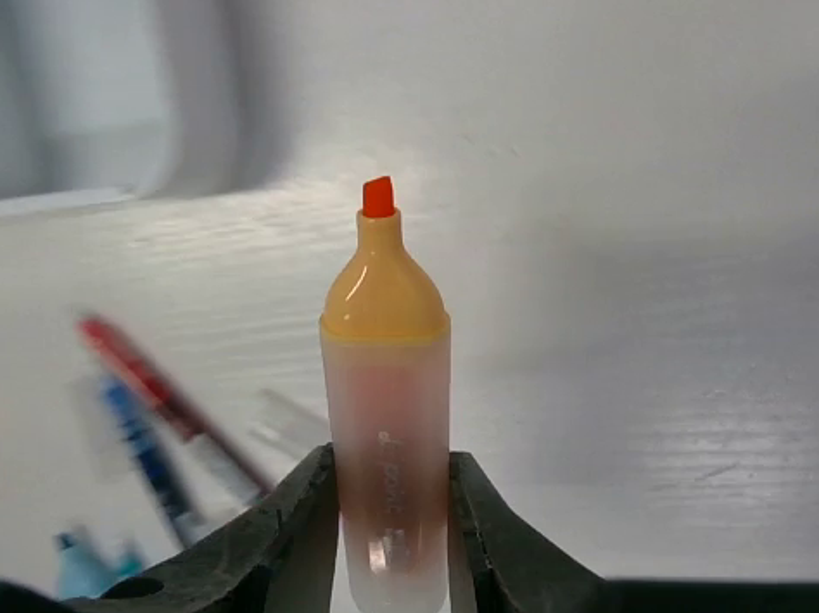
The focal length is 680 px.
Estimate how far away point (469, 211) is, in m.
0.21
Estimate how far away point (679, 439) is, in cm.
21.6
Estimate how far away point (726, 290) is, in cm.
20.1
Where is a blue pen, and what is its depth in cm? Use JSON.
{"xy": [140, 439], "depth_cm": 24.9}
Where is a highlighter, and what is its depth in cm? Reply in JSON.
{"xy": [387, 322], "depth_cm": 11.7}
